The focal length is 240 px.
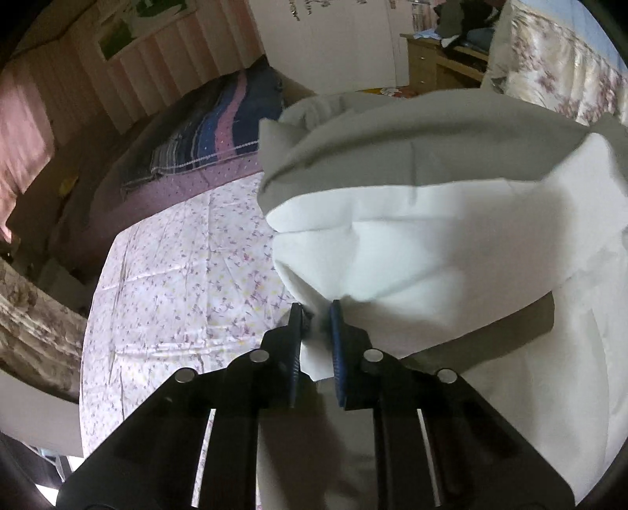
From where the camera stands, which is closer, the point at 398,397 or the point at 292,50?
the point at 398,397

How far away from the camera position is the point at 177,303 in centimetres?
18.7

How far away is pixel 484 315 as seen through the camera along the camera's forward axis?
0.315ft

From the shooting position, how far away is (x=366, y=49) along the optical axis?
1.650m

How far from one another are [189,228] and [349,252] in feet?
0.652

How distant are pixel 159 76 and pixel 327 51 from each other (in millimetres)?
1959

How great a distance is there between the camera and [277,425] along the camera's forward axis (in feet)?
0.377

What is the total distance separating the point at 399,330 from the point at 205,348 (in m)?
0.138

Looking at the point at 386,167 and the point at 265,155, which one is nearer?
the point at 386,167

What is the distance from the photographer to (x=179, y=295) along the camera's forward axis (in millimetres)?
192

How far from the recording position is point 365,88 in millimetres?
1998

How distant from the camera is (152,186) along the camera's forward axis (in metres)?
0.951

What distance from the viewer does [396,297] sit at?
0.109 meters

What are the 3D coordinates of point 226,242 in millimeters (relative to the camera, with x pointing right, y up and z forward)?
(-82, 8, 216)

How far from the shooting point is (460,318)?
0.098 meters

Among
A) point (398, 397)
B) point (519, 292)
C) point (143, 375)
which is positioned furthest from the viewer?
point (143, 375)

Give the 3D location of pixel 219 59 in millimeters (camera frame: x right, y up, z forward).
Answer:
(-1058, 2146, 1925)

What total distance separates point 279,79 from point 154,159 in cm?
102.1

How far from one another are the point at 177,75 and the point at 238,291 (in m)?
3.092

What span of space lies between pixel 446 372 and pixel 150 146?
1647 mm

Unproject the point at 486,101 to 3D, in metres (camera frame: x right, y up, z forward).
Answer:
(0.123, 0.107, 0.115)

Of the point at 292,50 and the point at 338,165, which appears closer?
the point at 338,165

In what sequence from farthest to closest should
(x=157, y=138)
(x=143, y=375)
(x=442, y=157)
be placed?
(x=157, y=138)
(x=143, y=375)
(x=442, y=157)
